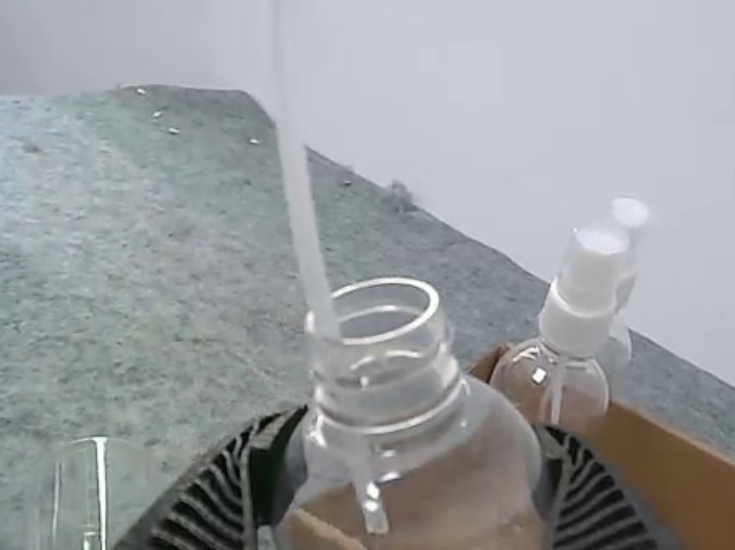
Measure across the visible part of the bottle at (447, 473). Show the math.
Physical span ≈ 3.9 cm
Edge pixels: (282, 473), (543, 473)
Apparent span = 543 − 282 = 261 px
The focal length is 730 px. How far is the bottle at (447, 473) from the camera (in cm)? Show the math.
Depth = focal length × physical span ÷ apparent span = 730 × 3.9 ÷ 261 = 10.9 cm
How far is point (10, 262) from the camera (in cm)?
40.4
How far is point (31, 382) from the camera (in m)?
0.33
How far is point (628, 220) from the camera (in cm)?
26.2
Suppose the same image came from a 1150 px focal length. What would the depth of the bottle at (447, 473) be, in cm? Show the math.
Depth = focal length × physical span ÷ apparent span = 1150 × 3.9 ÷ 261 = 17.2 cm
